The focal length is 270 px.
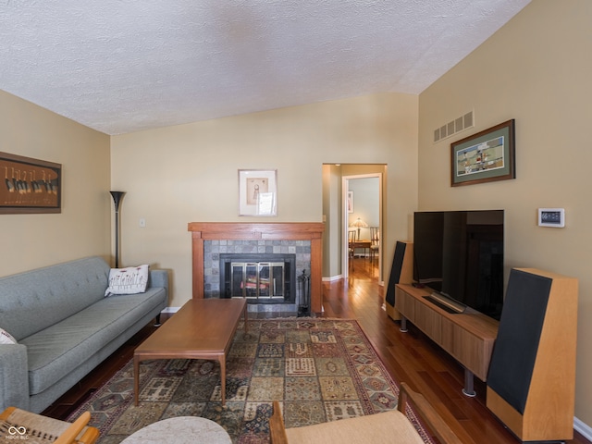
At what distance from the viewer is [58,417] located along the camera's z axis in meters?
1.80

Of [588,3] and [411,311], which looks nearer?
[588,3]

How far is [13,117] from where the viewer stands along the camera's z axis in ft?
7.59

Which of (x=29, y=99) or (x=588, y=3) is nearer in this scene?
(x=588, y=3)

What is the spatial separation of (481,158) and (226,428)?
2.92 meters

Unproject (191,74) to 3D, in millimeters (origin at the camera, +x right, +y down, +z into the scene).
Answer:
(-921, -1306, 2434)

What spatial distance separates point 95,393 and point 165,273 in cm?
144

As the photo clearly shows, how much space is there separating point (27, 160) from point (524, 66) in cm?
413

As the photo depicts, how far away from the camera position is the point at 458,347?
2062mm

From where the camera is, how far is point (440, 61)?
2.82m

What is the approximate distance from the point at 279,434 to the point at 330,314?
2.75 metres

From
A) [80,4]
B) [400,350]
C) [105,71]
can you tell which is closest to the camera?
[80,4]

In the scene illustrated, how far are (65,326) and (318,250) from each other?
267 cm

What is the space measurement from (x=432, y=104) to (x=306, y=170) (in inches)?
68.0

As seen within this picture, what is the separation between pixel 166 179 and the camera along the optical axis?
3717mm

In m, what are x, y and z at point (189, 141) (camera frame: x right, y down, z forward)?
(-1.44, -1.09, 3.72)

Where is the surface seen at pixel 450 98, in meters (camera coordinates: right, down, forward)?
(1.67, -1.34, 2.98)

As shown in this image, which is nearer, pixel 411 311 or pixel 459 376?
pixel 459 376

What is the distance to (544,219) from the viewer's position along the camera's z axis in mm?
1893

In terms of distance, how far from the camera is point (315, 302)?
369 cm

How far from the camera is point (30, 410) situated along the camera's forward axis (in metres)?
1.59

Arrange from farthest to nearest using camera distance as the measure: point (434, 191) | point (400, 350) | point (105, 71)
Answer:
1. point (434, 191)
2. point (400, 350)
3. point (105, 71)

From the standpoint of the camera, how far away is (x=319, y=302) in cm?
369
